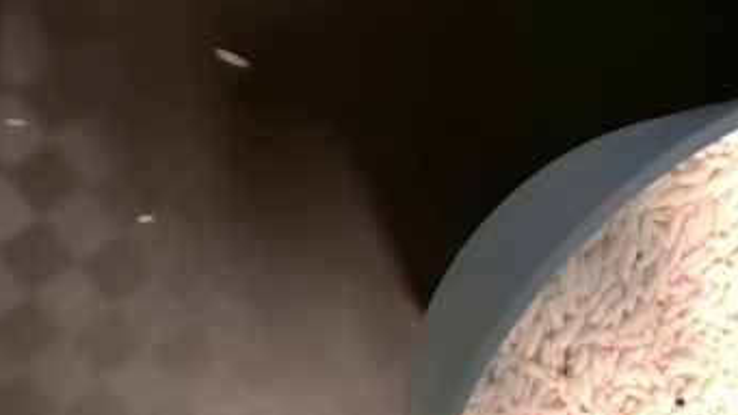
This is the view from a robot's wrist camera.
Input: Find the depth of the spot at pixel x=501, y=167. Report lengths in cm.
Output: 17
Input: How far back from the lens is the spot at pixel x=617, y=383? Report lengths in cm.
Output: 12
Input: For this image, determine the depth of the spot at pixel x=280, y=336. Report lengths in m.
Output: 0.17
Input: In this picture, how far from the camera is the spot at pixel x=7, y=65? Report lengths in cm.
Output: 15
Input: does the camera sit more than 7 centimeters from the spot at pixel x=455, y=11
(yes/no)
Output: yes
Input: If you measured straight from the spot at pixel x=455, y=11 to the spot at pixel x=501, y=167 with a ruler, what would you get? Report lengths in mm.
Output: 37
